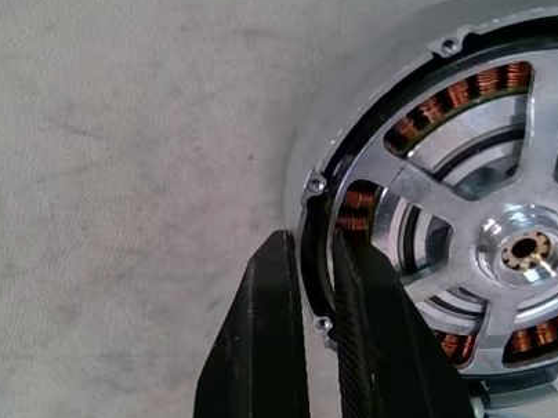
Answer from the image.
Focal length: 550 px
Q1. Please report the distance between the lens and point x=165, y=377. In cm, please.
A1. The depth is 15.5 centimeters.

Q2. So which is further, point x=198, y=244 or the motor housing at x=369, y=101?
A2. Probably point x=198, y=244.

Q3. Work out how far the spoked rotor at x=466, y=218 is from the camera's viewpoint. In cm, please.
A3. 11.0 centimeters or so.

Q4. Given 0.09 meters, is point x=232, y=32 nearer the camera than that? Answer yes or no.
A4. no

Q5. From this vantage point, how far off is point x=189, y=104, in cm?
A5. Approximately 12.5 centimeters.

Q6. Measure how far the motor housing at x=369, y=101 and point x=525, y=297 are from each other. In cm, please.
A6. I'd say 5.3 centimeters.

